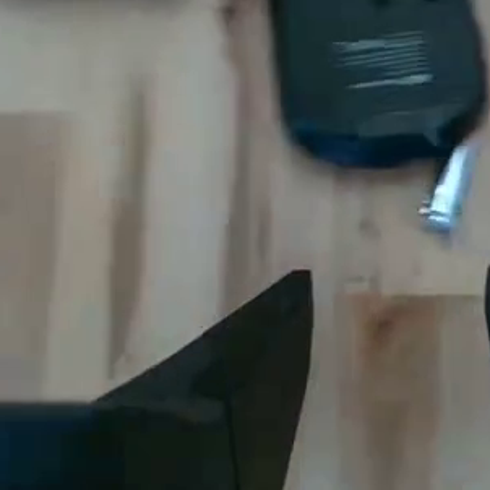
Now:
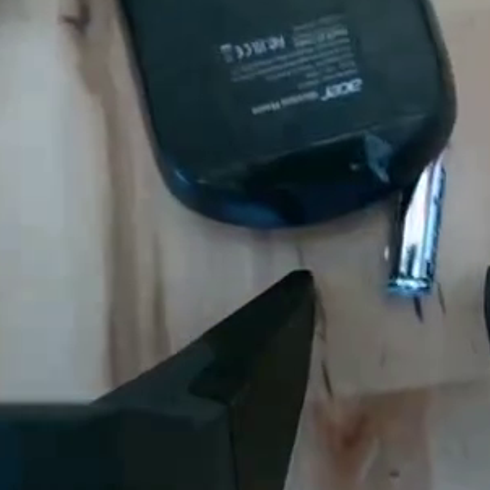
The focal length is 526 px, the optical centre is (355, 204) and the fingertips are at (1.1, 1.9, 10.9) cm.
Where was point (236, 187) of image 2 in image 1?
[331, 135]
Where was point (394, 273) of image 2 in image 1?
[431, 211]
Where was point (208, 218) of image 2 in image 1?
[310, 159]
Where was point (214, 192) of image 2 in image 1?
[320, 140]
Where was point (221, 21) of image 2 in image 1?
[337, 26]
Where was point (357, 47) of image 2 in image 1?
[428, 53]
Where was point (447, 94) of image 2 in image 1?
[486, 91]
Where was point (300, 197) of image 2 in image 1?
[374, 147]
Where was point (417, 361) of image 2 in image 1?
[441, 276]
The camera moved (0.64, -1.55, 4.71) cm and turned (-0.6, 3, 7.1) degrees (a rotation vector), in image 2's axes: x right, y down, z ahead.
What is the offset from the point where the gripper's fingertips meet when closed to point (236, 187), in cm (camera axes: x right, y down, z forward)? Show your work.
In image 1: (331, 135)
Lens distortion: small
Without the rotation = (331, 135) rotated by (0.6, -3, -7.1) degrees = (295, 134)
Shift in x = 295 - 236 = 59 px
Pixels from centre = 295 - 355 = -60 px
Depth = (focal length * move right - pixels from centre * move ahead) / shift = (526 * 0.64 - (-60) * 4.71) / 59 = (336.64 - (-282.6)) / 59 = 619.24 / 59 = 10.5 cm
Right of the camera = (x - centre x) * depth / focal length = (236 - 355) * 10.5 / 526 = -2.4 cm
Down from the camera = (y - centre y) * depth / focal length = (187 - 204) * 10.5 / 526 = -0.3 cm
From the fingertips = (right, down, depth) - fingertips = (-2.4, -0.3, 10.5) - (1.1, 1.9, 10.9) = (-3.5, -2.2, -0.4) cm
Between the fingers? no
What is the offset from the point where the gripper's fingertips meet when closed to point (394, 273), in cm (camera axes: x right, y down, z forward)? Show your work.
In image 1: (431, 211)
Lens distortion: small
Without the rotation = (431, 211) rotated by (0.6, -3, -7.1) degrees = (403, 198)
Shift in y = 198 - 273 = -75 px
Pixels from centre = 198 - 204 = -6 px
Depth = (focal length * move down - pixels from centre * move ahead) / shift = (526 * (-1.55) - (-6) * 4.71) / (-75) = (-815.3 - (-28.26)) / (-75) = -787.04 / (-75) = 10.5 cm
Right of the camera = (x - centre x) * depth / focal length = (394 - 355) * 10.5 / 526 = 0.8 cm
Down from the camera = (y - centre y) * depth / focal length = (273 - 204) * 10.5 / 526 = 1.4 cm
From the fingertips = (right, down, depth) - fingertips = (0.8, 1.4, 10.5) - (1.1, 1.9, 10.9) = (-0.3, -0.5, -0.4) cm
Between the fingers? yes
